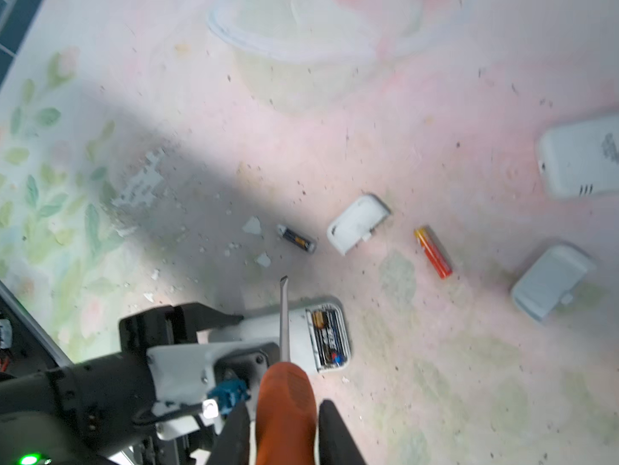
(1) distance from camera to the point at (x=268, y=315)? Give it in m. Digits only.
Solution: 0.275
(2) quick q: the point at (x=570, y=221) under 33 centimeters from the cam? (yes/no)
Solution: Yes
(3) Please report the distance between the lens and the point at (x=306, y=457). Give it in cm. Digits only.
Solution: 6.9
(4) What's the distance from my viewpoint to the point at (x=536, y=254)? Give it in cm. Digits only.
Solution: 24.7
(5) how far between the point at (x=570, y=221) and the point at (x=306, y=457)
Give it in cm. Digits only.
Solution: 27.5
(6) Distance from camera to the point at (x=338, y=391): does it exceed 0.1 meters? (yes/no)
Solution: Yes
